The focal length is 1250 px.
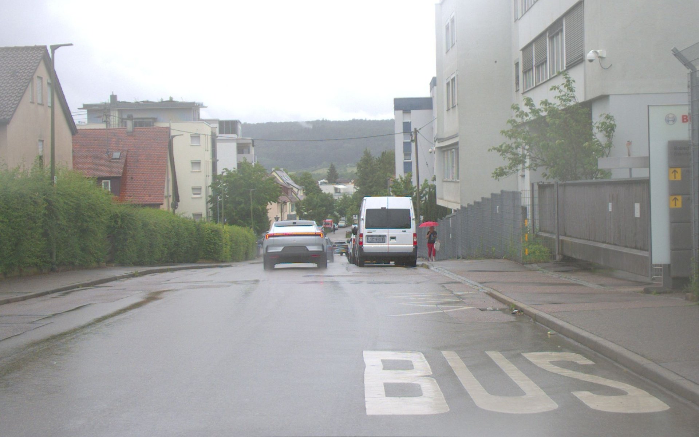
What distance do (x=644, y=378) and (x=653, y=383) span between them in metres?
0.24

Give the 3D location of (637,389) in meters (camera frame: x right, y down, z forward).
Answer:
(2.45, 1.47, 10.54)

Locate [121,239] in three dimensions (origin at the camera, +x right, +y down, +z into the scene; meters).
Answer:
(-8.20, 0.93, 45.42)

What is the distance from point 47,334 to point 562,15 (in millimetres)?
34929

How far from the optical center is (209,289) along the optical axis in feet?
84.3

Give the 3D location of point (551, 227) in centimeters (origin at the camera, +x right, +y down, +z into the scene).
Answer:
(640, 40, 3907)

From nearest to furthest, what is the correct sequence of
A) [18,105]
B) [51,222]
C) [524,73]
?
[51,222] < [18,105] < [524,73]

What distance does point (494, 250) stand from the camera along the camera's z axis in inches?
1726

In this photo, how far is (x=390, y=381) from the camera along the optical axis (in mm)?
10957

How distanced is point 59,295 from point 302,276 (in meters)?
13.2

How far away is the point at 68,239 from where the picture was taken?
3446 centimetres

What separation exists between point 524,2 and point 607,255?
2884 cm

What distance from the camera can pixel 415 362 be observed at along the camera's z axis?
39.8ft

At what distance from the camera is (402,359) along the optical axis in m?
12.5

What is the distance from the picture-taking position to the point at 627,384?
35.3 ft

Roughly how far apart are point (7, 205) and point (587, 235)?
598 inches

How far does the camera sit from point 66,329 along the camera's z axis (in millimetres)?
16398

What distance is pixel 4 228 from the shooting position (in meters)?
26.9

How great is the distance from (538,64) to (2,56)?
23247 millimetres

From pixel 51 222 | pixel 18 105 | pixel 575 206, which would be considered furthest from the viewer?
pixel 18 105

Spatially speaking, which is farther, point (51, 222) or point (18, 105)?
point (18, 105)

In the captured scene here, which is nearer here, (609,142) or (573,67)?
(609,142)
